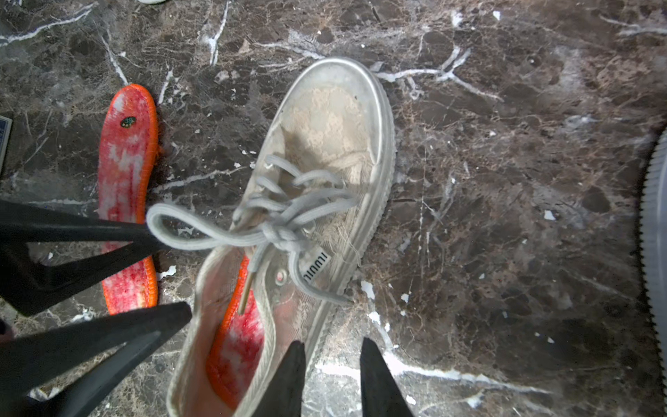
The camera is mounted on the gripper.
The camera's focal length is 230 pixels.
To reach the insole located at 128,144, which way would the grey shoelace located at 293,213 need to slide across the image, right or left?

left

Answer farther or closer: relative to the camera, which way must the insole located at 128,144 move to reach the grey shoelace located at 293,213?

closer

In this photo, which way must the grey shoelace located at 293,213 travel vertically to reach the insole located at 128,144: up or down?

up

